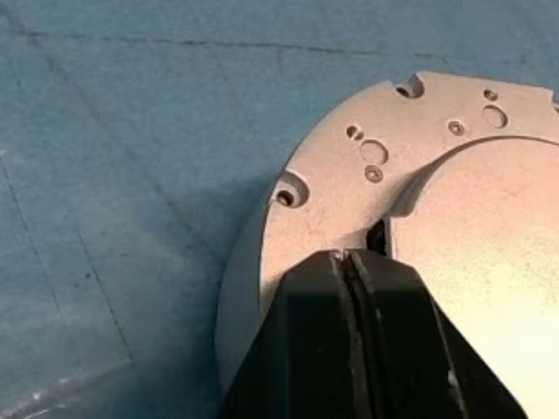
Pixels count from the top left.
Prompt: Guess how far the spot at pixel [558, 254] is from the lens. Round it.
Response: 11cm

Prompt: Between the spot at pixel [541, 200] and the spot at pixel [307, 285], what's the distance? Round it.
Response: 5cm

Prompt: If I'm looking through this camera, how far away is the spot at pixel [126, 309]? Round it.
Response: 14cm

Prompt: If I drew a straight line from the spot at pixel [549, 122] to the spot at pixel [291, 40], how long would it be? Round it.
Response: 8cm

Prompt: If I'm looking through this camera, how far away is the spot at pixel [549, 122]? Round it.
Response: 13cm

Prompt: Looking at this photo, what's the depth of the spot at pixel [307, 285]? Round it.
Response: 9cm

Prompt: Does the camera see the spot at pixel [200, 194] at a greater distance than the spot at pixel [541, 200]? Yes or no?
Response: yes

